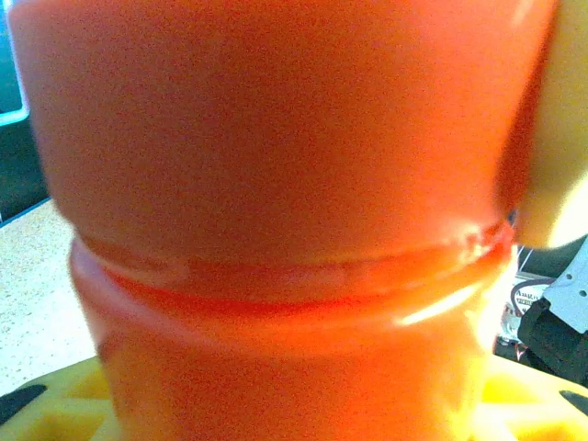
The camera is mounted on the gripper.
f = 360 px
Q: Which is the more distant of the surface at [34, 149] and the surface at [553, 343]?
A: the surface at [34, 149]
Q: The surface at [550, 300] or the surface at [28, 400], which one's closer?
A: the surface at [28, 400]
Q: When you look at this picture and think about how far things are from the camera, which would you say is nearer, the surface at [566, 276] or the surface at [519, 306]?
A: the surface at [566, 276]
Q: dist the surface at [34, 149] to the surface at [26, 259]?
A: 22.3 cm
